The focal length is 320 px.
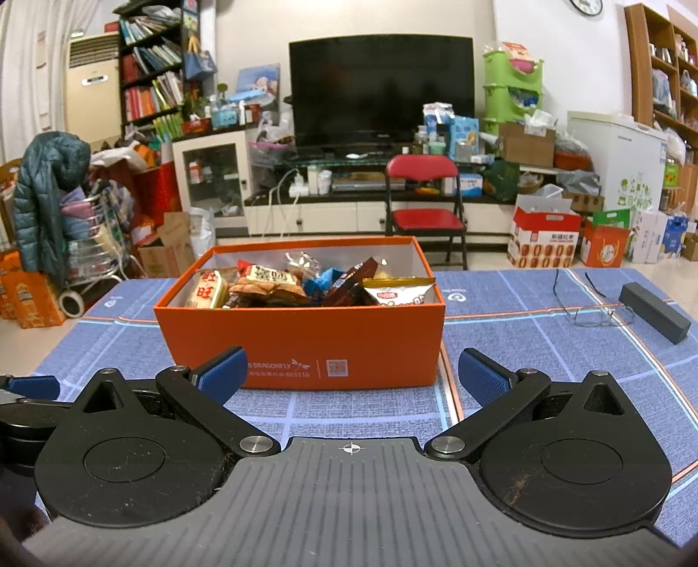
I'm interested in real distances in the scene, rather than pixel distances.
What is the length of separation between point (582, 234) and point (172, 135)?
249.3 centimetres

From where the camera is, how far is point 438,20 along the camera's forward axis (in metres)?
1.593

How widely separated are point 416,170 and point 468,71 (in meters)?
0.760

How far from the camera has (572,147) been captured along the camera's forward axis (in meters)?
1.387

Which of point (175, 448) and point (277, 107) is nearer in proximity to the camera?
point (175, 448)

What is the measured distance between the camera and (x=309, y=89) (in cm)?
160.0

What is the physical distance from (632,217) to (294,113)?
6.732 feet

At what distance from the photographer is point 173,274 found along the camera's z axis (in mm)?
1411

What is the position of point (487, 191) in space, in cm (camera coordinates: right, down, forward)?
(64.5, -40.4, 148.6)

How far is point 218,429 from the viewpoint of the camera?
6.1cm

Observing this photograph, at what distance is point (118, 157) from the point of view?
120.9cm

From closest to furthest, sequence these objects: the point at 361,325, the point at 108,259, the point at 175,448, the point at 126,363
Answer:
the point at 175,448 → the point at 361,325 → the point at 126,363 → the point at 108,259

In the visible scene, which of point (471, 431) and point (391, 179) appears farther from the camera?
point (391, 179)

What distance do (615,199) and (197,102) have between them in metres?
2.546

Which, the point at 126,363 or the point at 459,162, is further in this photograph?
the point at 459,162

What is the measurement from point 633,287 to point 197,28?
100.99 inches

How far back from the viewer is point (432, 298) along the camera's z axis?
31.2cm

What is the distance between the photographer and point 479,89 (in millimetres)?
1749

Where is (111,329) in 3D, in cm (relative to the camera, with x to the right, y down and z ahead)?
(-40.1, 9.3, 41.8)

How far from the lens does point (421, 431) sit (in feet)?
0.892

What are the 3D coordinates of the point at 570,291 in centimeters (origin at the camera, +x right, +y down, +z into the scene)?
(37.3, 3.1, 47.9)

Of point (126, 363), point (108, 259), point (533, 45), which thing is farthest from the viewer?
point (533, 45)

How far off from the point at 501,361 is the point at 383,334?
16.6cm
